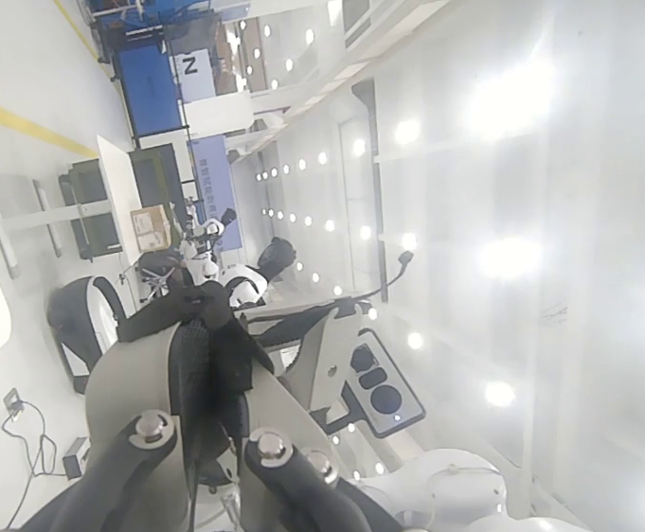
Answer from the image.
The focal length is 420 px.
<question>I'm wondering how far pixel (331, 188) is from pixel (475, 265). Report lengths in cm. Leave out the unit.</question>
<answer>269.4</answer>
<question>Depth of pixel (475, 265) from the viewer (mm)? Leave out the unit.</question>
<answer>5297</answer>
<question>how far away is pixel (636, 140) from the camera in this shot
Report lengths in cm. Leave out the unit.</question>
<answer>400.5</answer>
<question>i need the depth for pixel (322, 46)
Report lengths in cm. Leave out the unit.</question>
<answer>696.8</answer>
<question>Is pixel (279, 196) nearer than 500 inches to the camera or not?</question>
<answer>Yep.</answer>
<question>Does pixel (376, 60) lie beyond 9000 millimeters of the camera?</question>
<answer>Nope.</answer>
